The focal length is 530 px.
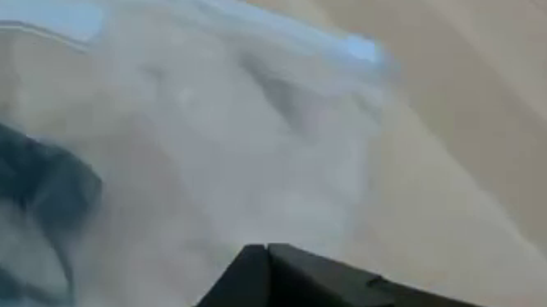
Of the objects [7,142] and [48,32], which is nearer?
[7,142]

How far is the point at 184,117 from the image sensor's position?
191 mm

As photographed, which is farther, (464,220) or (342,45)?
(342,45)

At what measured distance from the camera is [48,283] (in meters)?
0.156

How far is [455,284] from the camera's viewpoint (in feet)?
0.592

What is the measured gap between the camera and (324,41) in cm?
21.7

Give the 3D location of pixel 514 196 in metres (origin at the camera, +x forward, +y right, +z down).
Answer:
(0.200, 0.085, 0.016)

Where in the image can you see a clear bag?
[176, 122]

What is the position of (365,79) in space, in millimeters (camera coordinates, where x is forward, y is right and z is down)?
(212, 35, -28)

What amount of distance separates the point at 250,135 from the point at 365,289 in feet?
0.400

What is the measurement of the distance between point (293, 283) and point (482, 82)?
0.164 meters

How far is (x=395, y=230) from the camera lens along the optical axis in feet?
0.609

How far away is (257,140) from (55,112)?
7.3 cm

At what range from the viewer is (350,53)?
0.711 feet

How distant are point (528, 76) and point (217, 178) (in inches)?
5.29

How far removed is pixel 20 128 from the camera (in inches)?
6.99

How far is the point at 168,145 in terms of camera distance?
0.606 feet

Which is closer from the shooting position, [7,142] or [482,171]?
[7,142]
